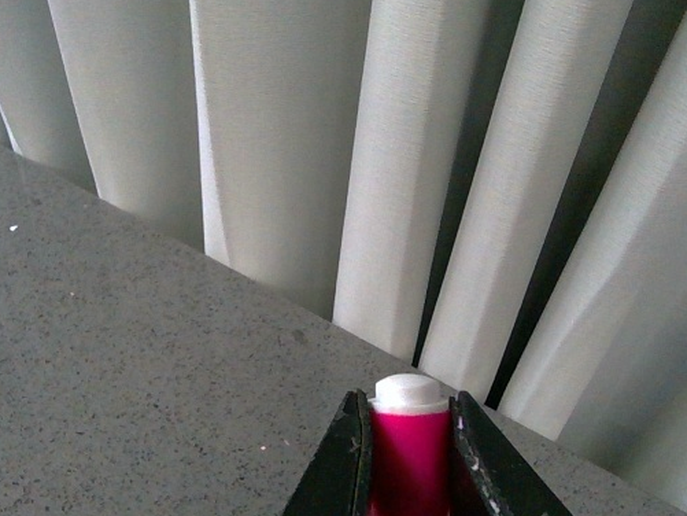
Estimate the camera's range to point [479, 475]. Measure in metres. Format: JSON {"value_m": 0.073}
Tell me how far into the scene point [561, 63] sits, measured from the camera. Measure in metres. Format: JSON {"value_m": 0.215}
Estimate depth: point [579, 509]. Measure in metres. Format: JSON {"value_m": 0.292}
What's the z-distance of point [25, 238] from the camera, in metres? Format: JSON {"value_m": 0.430}
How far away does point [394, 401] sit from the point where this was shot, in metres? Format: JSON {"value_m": 0.091}
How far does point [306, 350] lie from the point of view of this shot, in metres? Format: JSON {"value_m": 0.367}
